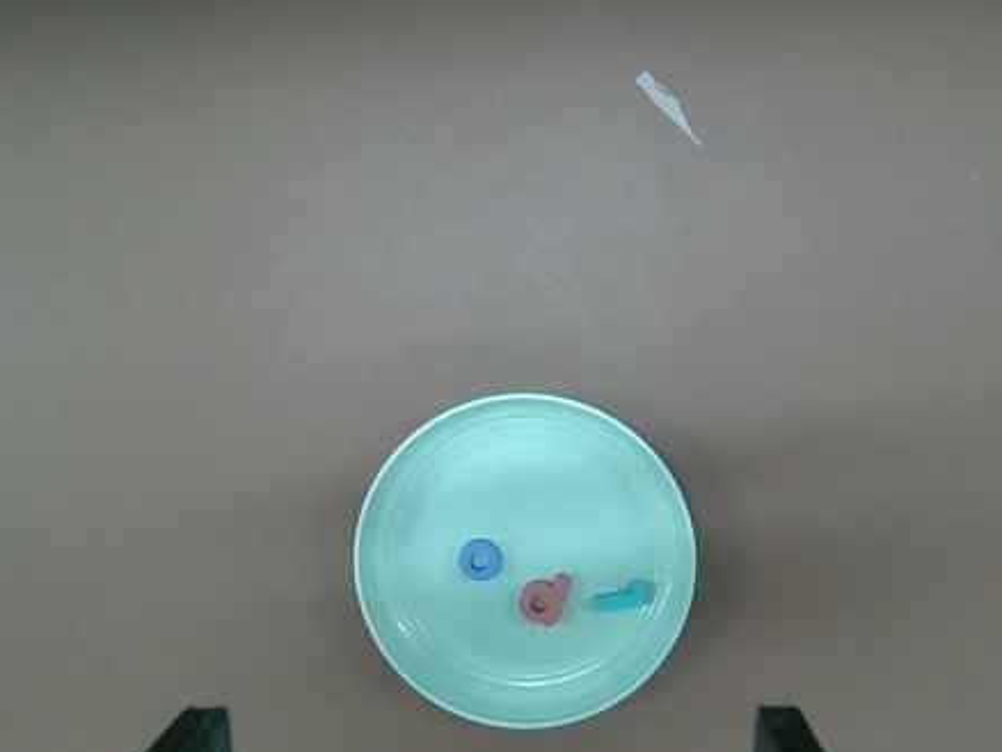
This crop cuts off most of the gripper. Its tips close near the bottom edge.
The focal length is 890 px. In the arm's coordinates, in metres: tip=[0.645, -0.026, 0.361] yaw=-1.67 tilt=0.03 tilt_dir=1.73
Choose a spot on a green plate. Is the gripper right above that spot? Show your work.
Green plate: pixel (536, 474)
Spot straight below the gripper: (553, 438)
Offset right in the picture ≈ -0.011 m
Offset up in the picture ≈ -0.021 m
Picture right, in the arm's axes = (cos(yaw), sin(yaw)) = (cos(-1.67), sin(-1.67)) = (-0.099, -0.995)
Picture up, in the arm's axes = (-sin(yaw), cos(yaw)) = (0.995, -0.099)
Move = offset right × picture right + offset up × picture up = -0.011 × (-0.099, -0.995) + (-0.021) × (0.995, -0.099) = (-0.020, 0.013) m
New position = tip + move = (0.645, -0.026) + (-0.020, 0.013) = (0.625, -0.013) m
Distance to move = √((-0.020)² + 0.013²) = 0.024 m
Lined up (within 0.02 m)? 0.024 ≥ 0.02, so no
